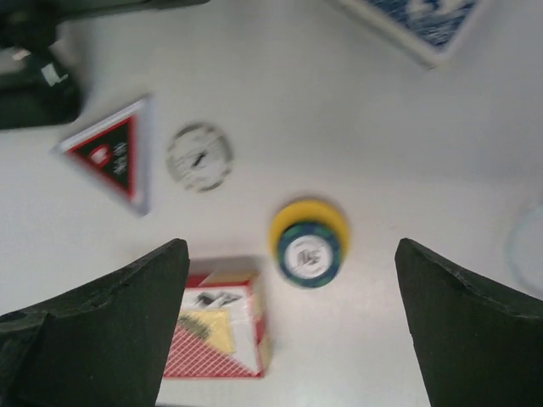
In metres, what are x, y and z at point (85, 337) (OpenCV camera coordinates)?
(-0.038, 0.028, 0.078)

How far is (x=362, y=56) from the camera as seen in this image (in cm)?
19.7

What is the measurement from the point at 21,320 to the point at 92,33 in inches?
8.11

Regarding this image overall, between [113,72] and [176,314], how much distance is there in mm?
163

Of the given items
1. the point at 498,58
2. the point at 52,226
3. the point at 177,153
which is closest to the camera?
the point at 498,58

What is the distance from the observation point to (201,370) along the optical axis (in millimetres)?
237

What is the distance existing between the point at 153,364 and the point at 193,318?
0.390 feet

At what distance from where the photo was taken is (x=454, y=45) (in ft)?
0.56

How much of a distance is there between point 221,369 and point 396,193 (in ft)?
0.51

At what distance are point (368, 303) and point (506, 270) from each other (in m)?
0.08

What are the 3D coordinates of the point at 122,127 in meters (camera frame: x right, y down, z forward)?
(-0.089, -0.046, 0.225)

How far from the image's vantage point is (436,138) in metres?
0.20

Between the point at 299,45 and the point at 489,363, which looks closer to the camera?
the point at 489,363

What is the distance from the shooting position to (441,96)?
0.19m

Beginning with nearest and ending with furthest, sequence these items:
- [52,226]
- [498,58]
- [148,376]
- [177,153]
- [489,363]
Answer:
[489,363]
[148,376]
[498,58]
[177,153]
[52,226]

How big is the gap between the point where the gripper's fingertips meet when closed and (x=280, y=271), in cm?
7.4

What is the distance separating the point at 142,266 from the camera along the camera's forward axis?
11.0cm

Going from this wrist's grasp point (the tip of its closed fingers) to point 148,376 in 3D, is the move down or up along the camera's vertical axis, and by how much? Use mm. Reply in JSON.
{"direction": "down", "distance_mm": 34}

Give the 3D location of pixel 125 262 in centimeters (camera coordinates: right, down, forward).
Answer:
(-9.8, 4.0, 25.4)

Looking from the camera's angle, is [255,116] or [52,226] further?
[52,226]

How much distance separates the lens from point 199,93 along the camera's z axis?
219mm

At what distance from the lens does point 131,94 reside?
22.8 centimetres

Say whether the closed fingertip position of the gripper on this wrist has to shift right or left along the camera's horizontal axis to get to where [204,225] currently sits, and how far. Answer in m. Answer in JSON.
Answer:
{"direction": "left", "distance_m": 0.051}

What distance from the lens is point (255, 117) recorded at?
21.6cm

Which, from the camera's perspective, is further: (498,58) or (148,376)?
(498,58)

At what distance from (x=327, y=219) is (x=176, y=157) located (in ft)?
0.33

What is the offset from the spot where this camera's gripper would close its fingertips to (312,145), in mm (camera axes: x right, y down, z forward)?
(16, -51, 63)
